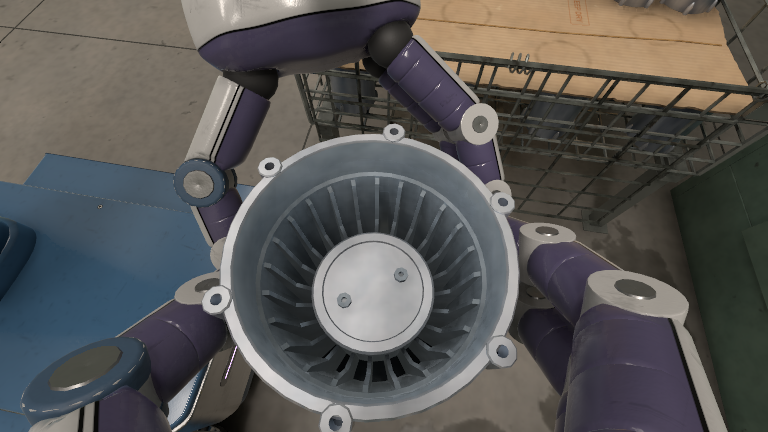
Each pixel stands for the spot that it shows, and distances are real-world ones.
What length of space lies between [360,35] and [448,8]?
55.6 cm

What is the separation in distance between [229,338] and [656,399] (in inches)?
3.99

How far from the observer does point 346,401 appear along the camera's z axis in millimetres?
77

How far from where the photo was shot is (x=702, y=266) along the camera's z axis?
0.741 meters

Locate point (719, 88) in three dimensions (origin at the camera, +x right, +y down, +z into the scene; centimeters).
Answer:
(42.3, -16.1, 40.5)

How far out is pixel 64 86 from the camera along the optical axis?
1.049 metres

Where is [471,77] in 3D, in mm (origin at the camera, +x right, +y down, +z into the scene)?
(136, -216, 499)

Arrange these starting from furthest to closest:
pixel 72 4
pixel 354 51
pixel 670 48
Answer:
1. pixel 72 4
2. pixel 670 48
3. pixel 354 51

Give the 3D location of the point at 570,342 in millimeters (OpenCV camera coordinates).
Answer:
(51, 34, 87)

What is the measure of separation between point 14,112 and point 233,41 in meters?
1.437

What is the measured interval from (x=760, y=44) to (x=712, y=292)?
41.65 inches

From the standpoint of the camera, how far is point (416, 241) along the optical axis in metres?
0.167

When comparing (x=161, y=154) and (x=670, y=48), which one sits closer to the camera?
(x=670, y=48)

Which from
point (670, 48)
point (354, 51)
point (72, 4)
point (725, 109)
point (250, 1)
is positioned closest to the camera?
point (250, 1)

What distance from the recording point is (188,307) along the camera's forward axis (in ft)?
0.293

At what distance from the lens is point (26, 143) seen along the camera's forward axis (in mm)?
948

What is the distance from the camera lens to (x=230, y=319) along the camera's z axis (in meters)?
0.084

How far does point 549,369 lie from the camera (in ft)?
0.289

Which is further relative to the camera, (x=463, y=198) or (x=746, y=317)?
(x=746, y=317)

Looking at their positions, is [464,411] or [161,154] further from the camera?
[161,154]

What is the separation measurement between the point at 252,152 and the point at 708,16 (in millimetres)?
1032

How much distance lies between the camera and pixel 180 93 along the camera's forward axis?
1033 millimetres

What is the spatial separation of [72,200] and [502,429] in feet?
2.947
